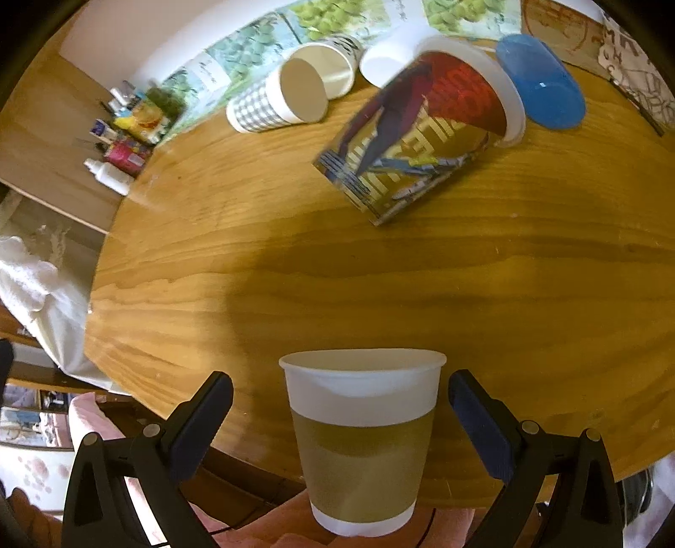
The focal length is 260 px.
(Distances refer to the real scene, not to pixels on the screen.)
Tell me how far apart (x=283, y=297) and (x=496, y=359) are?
0.139 meters

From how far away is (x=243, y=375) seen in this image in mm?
172

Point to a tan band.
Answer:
[362,439]

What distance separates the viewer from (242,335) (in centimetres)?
18.0

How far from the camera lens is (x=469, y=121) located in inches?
3.82

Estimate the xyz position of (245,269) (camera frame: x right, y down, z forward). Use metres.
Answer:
(-0.075, -0.023, 0.193)

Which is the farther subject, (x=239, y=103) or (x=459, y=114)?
(x=239, y=103)

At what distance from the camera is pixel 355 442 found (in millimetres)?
80

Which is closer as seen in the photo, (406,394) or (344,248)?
(406,394)

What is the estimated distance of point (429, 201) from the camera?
155mm

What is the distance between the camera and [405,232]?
0.156 m

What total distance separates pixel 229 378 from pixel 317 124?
0.229m

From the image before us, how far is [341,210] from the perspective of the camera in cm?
17.5

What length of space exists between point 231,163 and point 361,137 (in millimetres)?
196

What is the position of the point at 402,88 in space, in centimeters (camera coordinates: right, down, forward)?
(3.1, -10.7, 9.8)

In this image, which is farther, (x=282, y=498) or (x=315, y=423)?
(x=282, y=498)

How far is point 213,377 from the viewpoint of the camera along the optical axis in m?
0.098

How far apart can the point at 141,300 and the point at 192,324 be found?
120mm
